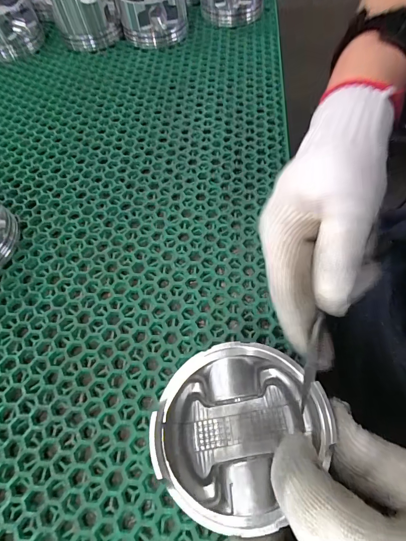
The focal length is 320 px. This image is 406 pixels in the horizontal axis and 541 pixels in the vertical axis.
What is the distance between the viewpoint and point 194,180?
0.283 m

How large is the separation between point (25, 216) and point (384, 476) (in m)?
0.300

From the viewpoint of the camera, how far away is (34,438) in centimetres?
19.2

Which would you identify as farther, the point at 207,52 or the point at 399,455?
the point at 207,52

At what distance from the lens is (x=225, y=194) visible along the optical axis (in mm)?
273

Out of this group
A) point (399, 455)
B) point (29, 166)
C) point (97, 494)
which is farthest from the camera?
point (29, 166)

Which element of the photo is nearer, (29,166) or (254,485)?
(254,485)

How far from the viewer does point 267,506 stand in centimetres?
12.8

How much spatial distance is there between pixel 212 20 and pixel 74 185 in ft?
0.907

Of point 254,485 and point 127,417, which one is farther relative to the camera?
point 127,417

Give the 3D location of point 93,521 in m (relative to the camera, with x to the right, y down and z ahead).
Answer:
(-0.059, 0.136, 0.171)

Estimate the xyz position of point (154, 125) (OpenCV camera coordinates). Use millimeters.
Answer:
(-47, -142, 322)

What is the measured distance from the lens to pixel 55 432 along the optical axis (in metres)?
0.193

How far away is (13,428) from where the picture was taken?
194mm

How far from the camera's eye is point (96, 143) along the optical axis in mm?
312

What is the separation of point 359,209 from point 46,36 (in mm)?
458

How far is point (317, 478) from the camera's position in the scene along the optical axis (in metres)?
0.116

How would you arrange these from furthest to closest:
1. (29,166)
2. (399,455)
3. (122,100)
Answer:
1. (122,100)
2. (29,166)
3. (399,455)

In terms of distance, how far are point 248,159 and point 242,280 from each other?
0.404 ft

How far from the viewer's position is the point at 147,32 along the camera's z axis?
36.9cm

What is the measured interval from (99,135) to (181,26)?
17.9cm

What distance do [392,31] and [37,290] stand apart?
29.3 centimetres

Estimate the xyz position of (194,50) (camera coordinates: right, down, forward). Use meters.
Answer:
(-0.008, -0.253, 0.379)
